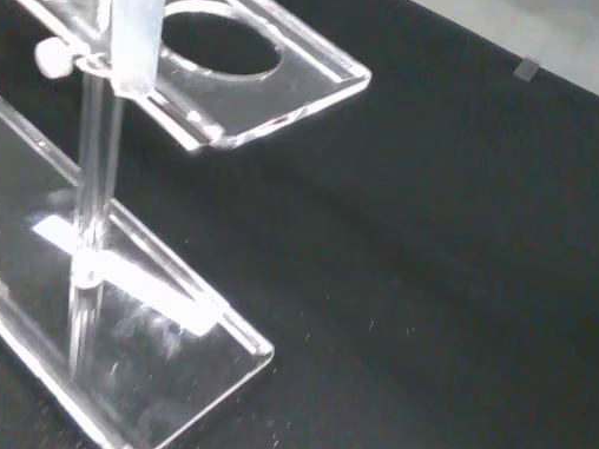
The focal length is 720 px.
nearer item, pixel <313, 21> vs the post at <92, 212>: the post at <92, 212>
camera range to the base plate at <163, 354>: 37.1 centimeters
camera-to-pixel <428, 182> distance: 53.5 centimeters
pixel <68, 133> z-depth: 47.3 centimeters
